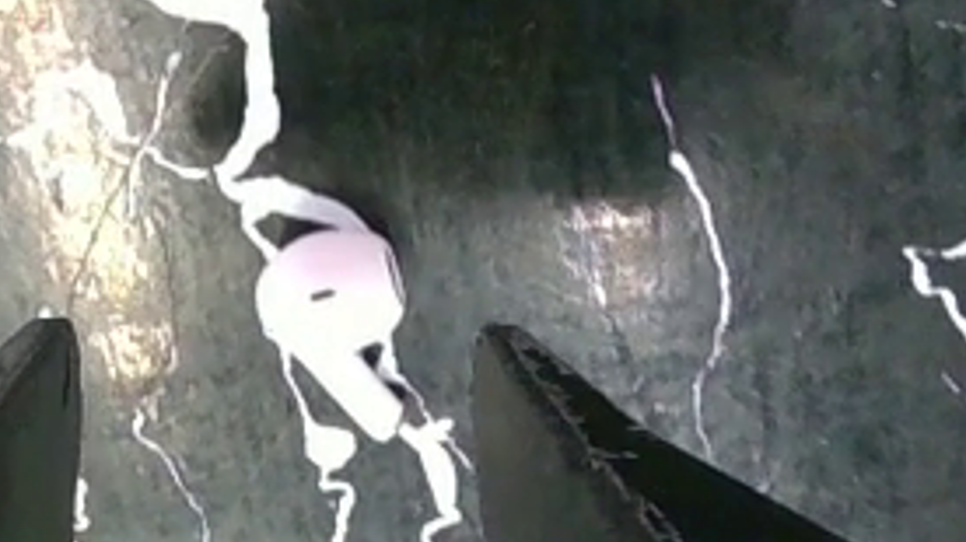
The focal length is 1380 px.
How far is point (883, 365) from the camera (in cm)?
17.5
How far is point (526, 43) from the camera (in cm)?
16.4
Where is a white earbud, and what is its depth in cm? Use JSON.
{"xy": [327, 295], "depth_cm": 18.1}
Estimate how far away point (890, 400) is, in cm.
17.7
